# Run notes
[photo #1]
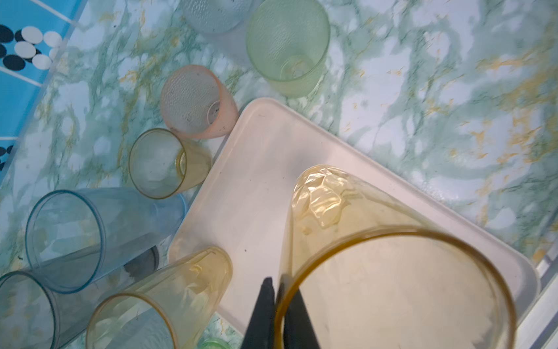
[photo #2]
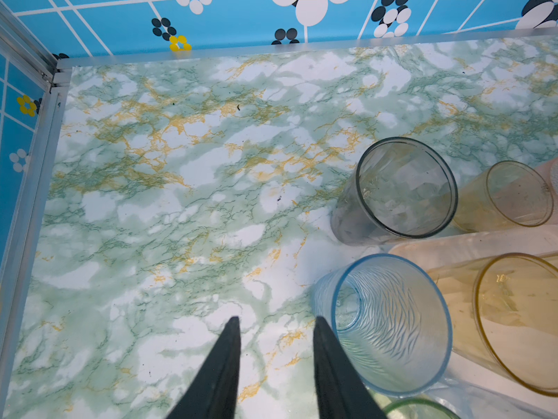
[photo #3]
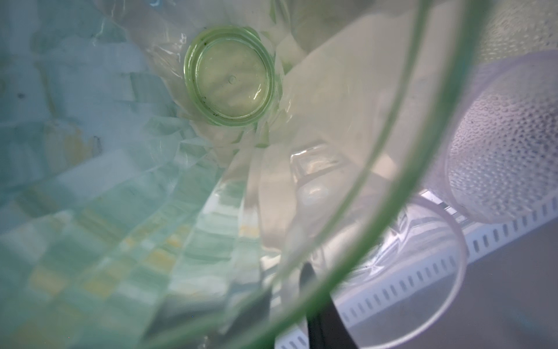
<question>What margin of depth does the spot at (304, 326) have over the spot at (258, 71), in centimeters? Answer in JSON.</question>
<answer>{"result_cm": 7.8}</answer>
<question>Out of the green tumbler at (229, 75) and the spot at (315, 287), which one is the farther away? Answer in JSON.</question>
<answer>{"result": "green tumbler at (229, 75)"}</answer>
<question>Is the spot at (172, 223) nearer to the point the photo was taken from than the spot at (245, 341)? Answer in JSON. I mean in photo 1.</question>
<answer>{"result": false}</answer>
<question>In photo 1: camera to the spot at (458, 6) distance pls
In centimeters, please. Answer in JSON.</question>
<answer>{"result_cm": 25.0}</answer>
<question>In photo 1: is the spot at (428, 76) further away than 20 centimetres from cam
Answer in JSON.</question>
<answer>{"result": true}</answer>
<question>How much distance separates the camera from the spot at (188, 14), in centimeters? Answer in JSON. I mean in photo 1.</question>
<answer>{"result_cm": 20.8}</answer>
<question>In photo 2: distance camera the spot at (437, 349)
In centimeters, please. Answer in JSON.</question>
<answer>{"result_cm": 17.0}</answer>
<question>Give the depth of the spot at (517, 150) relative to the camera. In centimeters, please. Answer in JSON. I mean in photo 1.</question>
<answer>{"result_cm": 24.6}</answer>
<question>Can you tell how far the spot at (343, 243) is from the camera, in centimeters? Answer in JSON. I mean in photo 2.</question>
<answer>{"result_cm": 31.3}</answer>
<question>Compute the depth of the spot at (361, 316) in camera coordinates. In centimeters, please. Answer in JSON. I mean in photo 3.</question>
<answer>{"result_cm": 22.5}</answer>
